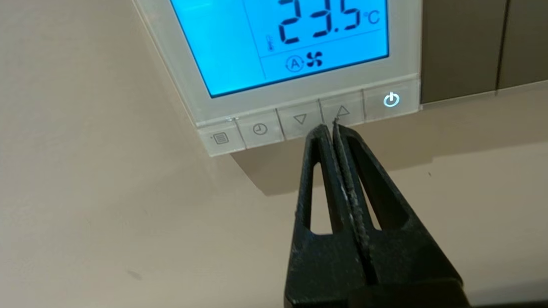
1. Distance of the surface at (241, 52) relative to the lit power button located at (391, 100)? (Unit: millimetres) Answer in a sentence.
The distance of the lit power button located at (391, 100) from the surface at (241, 52) is about 56 millimetres.
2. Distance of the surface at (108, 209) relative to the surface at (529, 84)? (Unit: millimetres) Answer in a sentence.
The distance of the surface at (529, 84) from the surface at (108, 209) is about 210 millimetres.
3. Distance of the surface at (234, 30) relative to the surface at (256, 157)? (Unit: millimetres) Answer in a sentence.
The distance of the surface at (256, 157) from the surface at (234, 30) is about 66 millimetres.
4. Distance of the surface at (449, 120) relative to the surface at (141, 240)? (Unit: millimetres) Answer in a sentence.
The distance of the surface at (141, 240) from the surface at (449, 120) is about 176 millimetres.
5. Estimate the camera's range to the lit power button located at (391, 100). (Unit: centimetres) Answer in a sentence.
The lit power button located at (391, 100) is at a depth of 11.5 centimetres.
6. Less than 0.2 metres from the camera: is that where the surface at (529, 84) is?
yes
